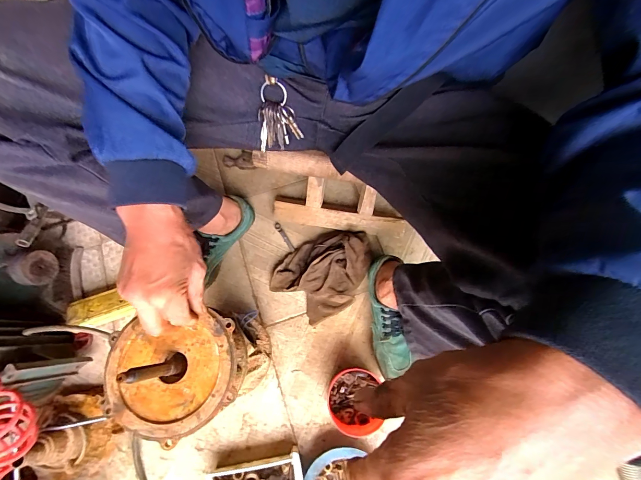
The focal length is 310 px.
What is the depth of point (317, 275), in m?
0.634
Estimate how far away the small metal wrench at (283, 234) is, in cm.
69.6
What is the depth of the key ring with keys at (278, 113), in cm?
41.8
